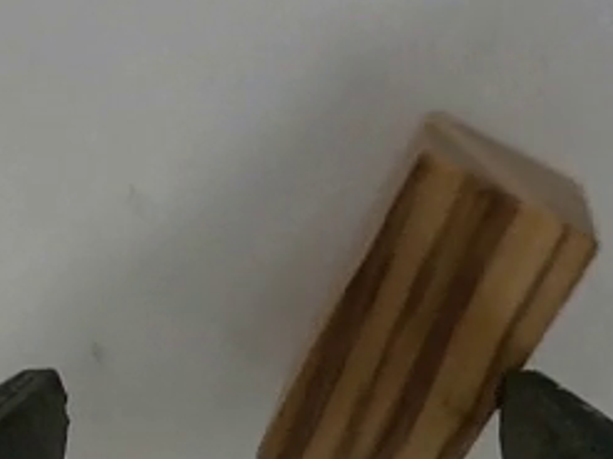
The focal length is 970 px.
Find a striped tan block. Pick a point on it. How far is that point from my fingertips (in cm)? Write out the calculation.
Where the fingertips would meet: at (274, 392), depth: about 14.9 cm
Striped tan block: at (430, 323), depth: about 14.4 cm
Forward = object depth - fingertip depth = 14.4 - 14.9 = -0.5 cm
Right of the fingertips: about 2.3 cm
Down from the fingertips: about -1.1 cm
Distance = sqrt(forward^2 + right^2 + down^2) = sqrt((-0.5)^2 + 2.3^2 + (-1.1)^2) = 2.6 cm
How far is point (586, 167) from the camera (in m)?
0.161
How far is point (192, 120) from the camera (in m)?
0.169
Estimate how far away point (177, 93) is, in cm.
16.7
